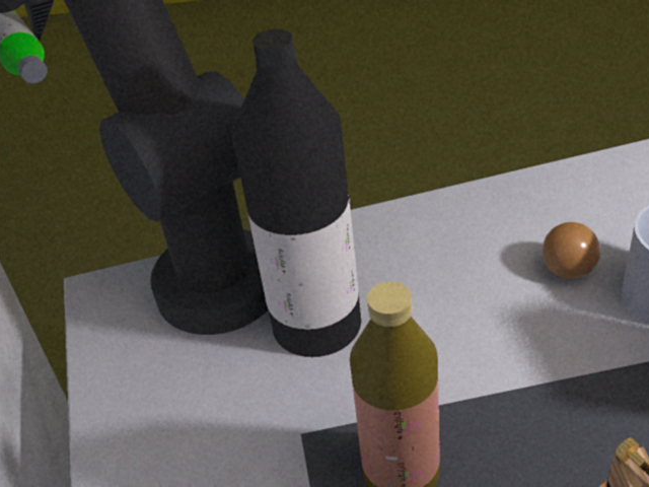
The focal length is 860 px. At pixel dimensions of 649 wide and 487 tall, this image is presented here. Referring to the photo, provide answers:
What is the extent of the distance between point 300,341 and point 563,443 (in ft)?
0.825

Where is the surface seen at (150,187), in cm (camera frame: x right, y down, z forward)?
(-14.4, -4.7, 72.4)

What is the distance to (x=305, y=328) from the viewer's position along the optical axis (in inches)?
31.05

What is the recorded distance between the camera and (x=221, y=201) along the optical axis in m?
0.785

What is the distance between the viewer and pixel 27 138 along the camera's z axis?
90.00 inches

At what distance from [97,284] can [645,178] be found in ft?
2.018

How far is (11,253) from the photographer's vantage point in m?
1.948

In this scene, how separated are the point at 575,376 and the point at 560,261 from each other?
0.391 ft

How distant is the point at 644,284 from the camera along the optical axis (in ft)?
2.562

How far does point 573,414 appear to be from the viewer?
29.02 inches

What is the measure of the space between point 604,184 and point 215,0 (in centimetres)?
206.4

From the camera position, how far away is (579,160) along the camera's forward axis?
0.996 m

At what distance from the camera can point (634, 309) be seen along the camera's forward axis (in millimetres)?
810

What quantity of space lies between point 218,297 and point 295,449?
0.577 ft

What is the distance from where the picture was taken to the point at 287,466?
73.0cm

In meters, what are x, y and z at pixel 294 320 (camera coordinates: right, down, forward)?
(-0.027, 0.070, 0.785)

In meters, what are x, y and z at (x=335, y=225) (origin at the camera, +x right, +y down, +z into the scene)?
(0.009, -0.015, 0.722)
